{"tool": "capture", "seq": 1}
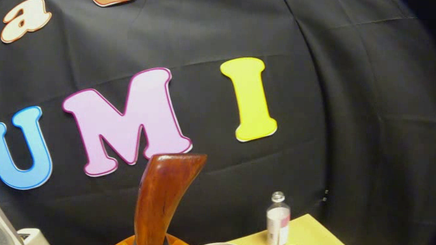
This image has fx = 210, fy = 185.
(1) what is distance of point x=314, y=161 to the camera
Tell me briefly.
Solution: Approximately 0.761m.
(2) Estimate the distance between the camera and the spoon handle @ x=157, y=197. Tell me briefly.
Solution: Somewhere near 0.098m.
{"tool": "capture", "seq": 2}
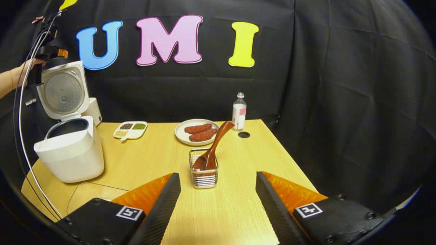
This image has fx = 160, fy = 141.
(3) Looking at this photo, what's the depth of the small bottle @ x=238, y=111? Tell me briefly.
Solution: Depth: 0.680m.
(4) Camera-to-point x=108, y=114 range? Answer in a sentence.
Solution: The depth is 0.794m.
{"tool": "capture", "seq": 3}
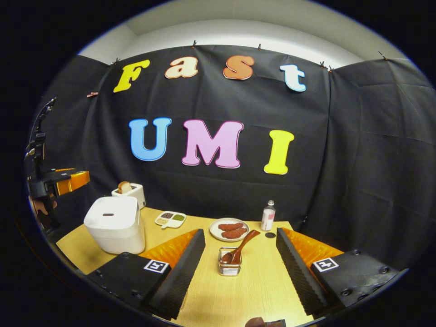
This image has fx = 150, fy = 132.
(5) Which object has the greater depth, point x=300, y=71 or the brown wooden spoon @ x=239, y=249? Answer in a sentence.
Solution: Point x=300, y=71 lies farther out.
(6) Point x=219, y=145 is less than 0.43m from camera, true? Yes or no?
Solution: No
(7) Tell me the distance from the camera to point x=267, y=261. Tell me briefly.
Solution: Close to 0.430m.
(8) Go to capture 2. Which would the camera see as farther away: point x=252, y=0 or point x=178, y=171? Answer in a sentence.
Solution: I'd go with point x=252, y=0.
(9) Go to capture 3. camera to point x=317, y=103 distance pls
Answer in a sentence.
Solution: Point x=317, y=103 sits about 0.778m away.
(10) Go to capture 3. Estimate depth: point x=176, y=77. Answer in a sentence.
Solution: Its depth is about 0.809m.
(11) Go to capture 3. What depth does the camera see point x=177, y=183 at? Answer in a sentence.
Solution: Point x=177, y=183 sits about 0.905m away.
